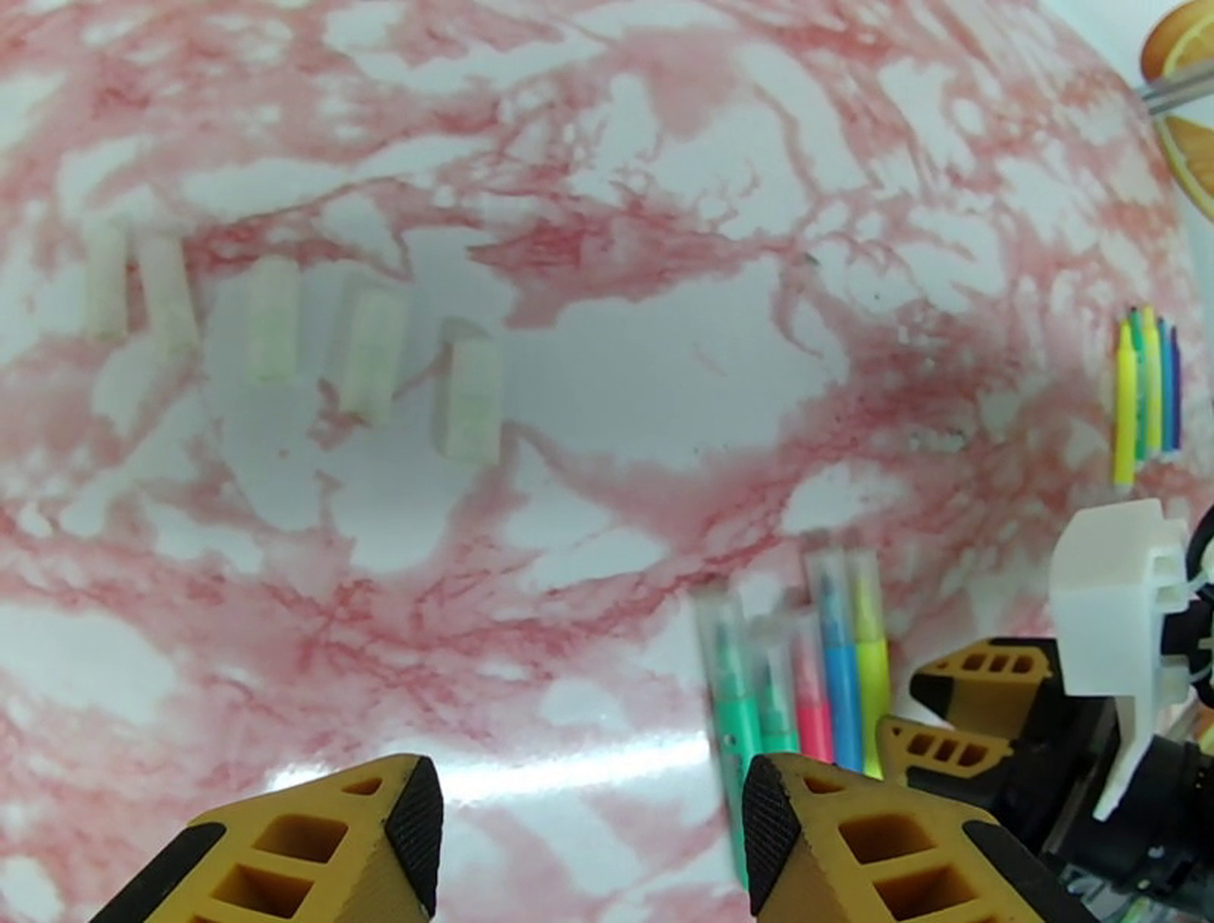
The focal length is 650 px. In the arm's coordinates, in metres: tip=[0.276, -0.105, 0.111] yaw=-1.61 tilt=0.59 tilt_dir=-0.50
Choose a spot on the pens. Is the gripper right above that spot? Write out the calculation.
Pens: pixel (803, 670)
Where the gripper would land: (497, 641)
Gap right in the picture ≈ 0.111 m
Gap up in the picture ≈ -0.020 m
Picture right, in the arm's axes = (cos(yaw), sin(yaw)) = (cos(-1.61), sin(-1.61)) = (-0.039, -0.999)
Picture up, in the arm's axes = (-sin(yaw), cos(yaw)) = (0.999, -0.039)
Move = gap right × picture right + gap up × picture up = 0.111 × (-0.039, -0.999) + (-0.020) × (0.999, -0.039) = (-0.024, -0.110) m
Target = tip + move = (0.276, -0.105) + (-0.024, -0.110) = (0.252, -0.215) m
Length of the move = √((-0.024)² + (-0.110)²) = 0.113 m
Lined up (within 0.02 m)? 0.113 ≥ 0.02, so no
